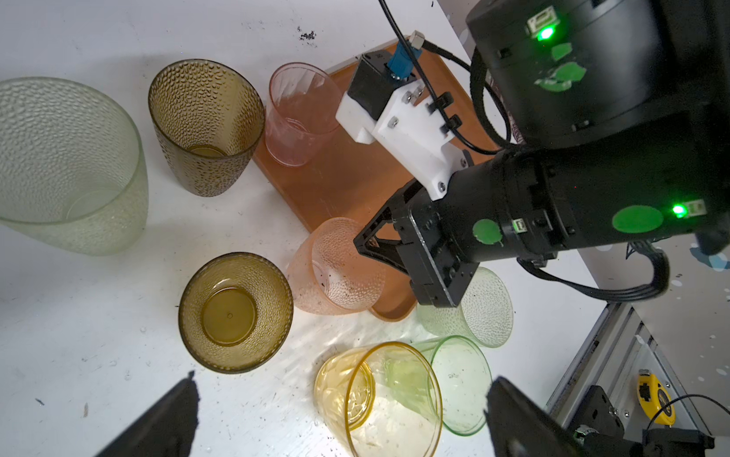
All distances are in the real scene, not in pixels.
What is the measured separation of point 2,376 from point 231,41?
34.9 centimetres

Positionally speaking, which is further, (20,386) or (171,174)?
(171,174)

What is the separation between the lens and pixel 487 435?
364mm

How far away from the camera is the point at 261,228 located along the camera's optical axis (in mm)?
295

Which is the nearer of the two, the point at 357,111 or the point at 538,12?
the point at 538,12

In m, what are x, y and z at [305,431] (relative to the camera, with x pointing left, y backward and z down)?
(0.054, -0.267, 0.170)

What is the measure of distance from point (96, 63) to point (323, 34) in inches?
10.75

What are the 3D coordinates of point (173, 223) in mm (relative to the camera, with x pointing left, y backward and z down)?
(174, -256, -5)

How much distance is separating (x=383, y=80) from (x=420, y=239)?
0.293ft

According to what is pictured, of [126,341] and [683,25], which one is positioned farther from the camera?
[126,341]

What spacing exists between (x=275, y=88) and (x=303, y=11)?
0.703 feet

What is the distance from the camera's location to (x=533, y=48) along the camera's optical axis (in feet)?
0.345

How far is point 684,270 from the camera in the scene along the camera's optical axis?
523 millimetres

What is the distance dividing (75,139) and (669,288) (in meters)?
0.810

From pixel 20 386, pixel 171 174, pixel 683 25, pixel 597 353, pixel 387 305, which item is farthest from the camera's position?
pixel 597 353

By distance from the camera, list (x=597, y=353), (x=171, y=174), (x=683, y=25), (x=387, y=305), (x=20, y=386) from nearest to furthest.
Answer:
(x=683, y=25) → (x=20, y=386) → (x=171, y=174) → (x=387, y=305) → (x=597, y=353)

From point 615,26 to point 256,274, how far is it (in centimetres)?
23.3

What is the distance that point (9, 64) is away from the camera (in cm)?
22.4

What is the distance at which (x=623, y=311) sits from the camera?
0.584 metres

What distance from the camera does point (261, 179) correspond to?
31.0cm

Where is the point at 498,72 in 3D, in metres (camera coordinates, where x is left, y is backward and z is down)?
(-0.051, -0.119, -0.057)

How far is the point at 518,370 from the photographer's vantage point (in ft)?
1.365

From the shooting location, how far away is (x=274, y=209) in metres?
0.307
